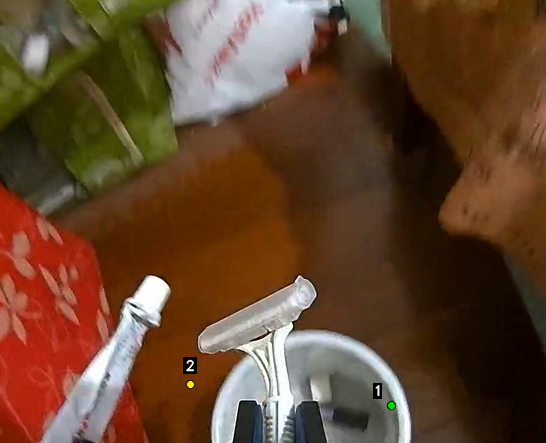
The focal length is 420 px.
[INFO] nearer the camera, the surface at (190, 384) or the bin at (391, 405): the bin at (391, 405)
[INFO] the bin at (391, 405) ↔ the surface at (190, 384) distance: 32.8 centimetres
